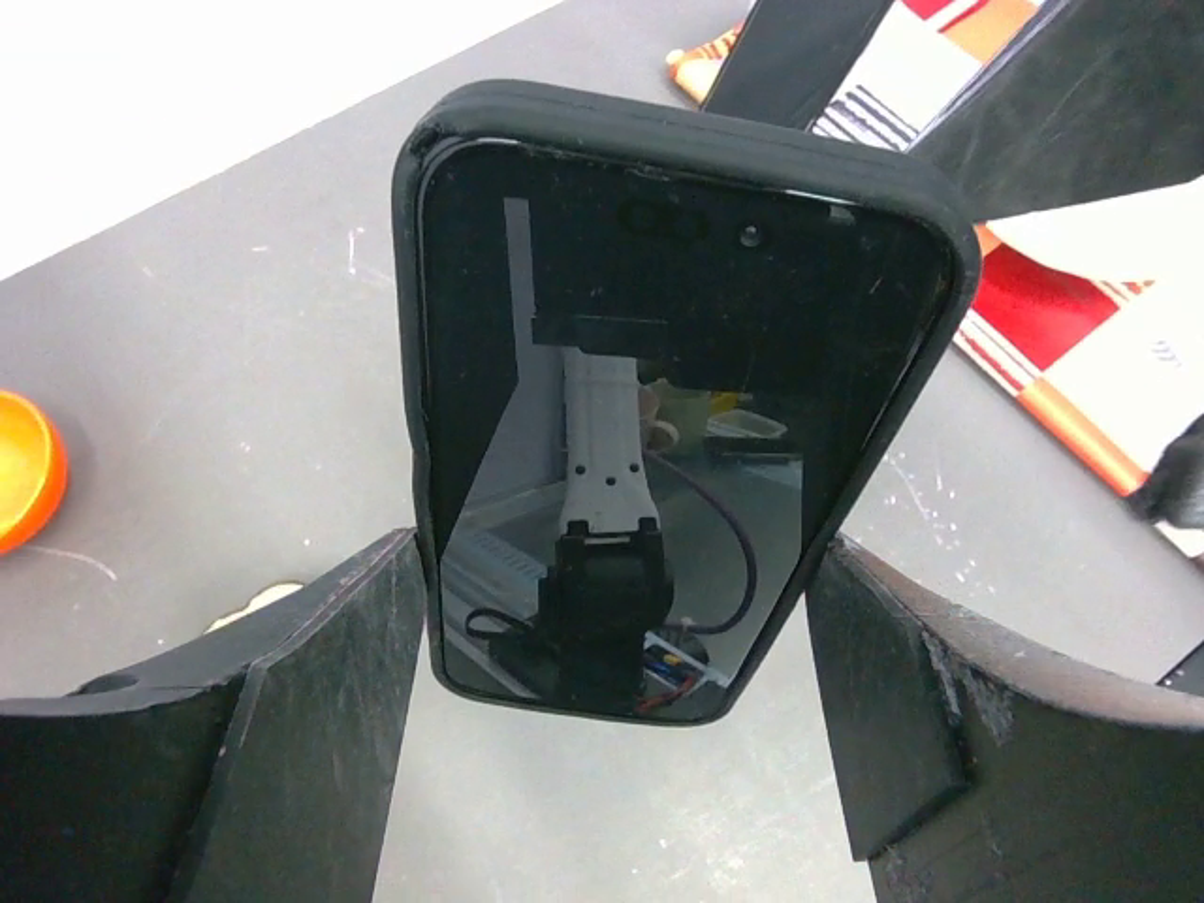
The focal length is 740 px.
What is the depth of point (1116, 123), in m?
0.13
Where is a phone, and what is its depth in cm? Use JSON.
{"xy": [642, 286], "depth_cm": 9.6}
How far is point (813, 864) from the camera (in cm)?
40.4
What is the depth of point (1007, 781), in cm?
6.9
